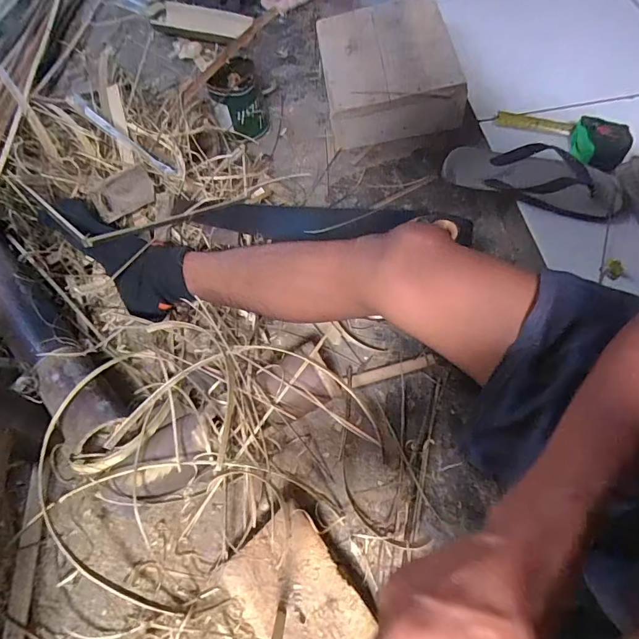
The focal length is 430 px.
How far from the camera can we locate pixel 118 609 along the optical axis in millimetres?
490

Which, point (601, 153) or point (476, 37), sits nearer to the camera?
point (601, 153)

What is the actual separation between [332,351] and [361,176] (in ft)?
1.096

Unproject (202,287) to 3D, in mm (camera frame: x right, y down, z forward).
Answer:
(-162, -44, 589)

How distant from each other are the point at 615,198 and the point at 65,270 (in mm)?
836

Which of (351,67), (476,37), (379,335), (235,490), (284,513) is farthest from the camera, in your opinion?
(476,37)

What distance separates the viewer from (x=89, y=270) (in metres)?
0.688

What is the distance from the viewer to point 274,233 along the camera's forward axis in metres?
0.659

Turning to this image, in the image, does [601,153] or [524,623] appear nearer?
[524,623]

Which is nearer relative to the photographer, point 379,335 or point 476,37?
point 379,335

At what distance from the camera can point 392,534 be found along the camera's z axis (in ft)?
1.664

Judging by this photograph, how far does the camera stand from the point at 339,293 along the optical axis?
1.680 feet

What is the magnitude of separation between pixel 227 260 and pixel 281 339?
0.140m

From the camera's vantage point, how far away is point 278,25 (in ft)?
2.984

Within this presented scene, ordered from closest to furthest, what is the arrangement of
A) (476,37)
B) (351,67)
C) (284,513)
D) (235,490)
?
(284,513) < (235,490) < (351,67) < (476,37)

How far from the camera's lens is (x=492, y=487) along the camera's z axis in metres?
0.518

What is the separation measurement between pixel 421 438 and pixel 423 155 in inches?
19.60

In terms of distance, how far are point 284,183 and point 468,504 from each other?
1.893 feet

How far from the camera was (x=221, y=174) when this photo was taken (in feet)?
2.286

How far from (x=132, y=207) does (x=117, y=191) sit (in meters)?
0.034

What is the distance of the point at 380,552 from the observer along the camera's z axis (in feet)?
1.641

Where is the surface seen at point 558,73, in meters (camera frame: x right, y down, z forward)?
(0.577, -0.593, 1.029)

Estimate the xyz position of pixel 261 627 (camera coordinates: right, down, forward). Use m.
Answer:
(-0.060, 0.321, 0.445)
